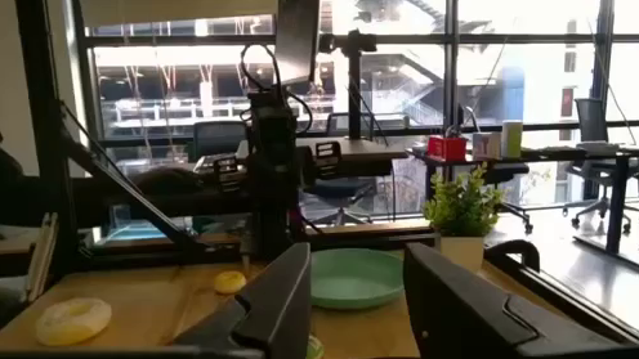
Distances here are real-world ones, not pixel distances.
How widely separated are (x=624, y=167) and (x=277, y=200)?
2.684 meters

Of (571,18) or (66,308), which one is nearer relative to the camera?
(66,308)

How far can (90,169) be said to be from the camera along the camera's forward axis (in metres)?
0.699

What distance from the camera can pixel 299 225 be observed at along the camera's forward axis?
784 millimetres

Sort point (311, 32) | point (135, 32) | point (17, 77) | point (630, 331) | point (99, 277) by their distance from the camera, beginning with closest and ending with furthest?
point (630, 331), point (99, 277), point (311, 32), point (17, 77), point (135, 32)

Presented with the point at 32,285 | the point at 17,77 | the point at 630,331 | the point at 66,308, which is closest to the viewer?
the point at 630,331

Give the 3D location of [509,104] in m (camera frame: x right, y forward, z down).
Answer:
(1.608, 3.514, -0.632)

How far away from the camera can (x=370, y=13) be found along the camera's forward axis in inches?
131.26

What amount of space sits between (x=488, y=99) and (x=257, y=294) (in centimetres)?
377.5

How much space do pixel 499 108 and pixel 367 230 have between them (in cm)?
310.6

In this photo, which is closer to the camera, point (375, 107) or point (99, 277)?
point (99, 277)

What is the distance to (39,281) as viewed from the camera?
64.5 centimetres

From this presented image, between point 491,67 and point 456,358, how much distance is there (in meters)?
3.795

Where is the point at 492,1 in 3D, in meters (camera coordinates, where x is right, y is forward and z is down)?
(1.411, 3.391, -1.448)

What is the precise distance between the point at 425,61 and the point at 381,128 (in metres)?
0.648

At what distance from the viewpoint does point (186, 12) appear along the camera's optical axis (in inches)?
122.79

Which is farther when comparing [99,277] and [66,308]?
[99,277]

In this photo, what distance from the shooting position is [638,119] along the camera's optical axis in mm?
3599

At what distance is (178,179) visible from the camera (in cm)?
108.5

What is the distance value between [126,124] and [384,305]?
10.560 ft

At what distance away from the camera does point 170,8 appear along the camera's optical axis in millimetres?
3107

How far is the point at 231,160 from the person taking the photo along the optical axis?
592 mm

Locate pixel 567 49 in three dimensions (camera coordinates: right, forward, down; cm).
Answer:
(209.0, 348.9, -109.7)
